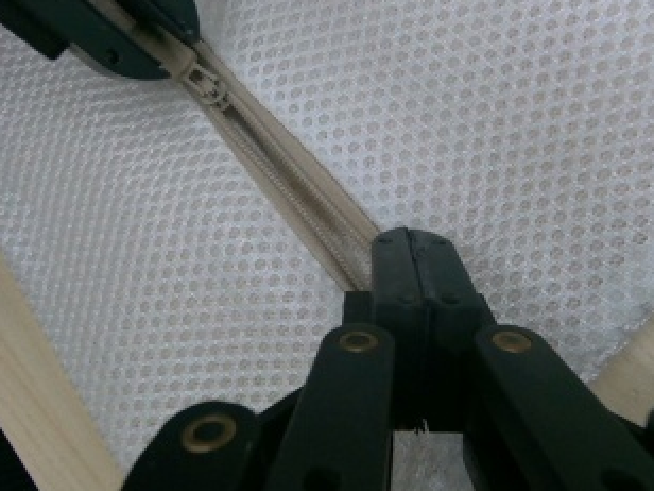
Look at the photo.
**Question:** Depth of the zip @ <285, 179> from the viewer? In inches, please. Answer in JSON.
**Answer:** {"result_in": 4.9}

**Question:** What is the true 3D distance from the zip @ <285, 179> to the spot at pixel <542, 115>? In inches, please. Answer in JSON.
**Answer:** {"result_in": 2.6}

**Question:** Depth estimate for the spot at pixel <226, 26>, please. In inches, please. Answer in JSON.
**Answer:** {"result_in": 5.3}

**Question:** For this image, determine the depth of the spot at pixel <251, 120>. In inches, please. Answer in JSON.
**Answer:** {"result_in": 5.0}

**Question:** Guess how far the spot at pixel <20, 115> is from the lens. In inches, please. Answer in JSON.
**Answer:** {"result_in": 5.9}

